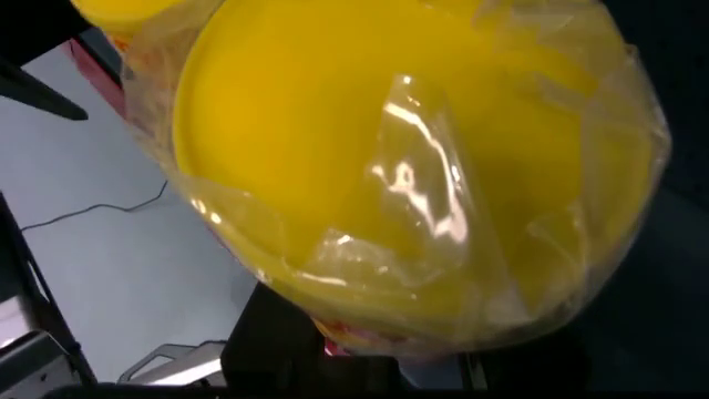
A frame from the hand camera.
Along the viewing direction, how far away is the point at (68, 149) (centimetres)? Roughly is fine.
153 centimetres

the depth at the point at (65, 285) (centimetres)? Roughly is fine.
129 centimetres

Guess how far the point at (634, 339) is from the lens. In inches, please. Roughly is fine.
11 inches

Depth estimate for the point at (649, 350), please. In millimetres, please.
269 millimetres

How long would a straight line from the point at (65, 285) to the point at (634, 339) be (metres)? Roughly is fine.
1.61 metres

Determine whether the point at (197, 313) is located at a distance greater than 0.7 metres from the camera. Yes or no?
yes

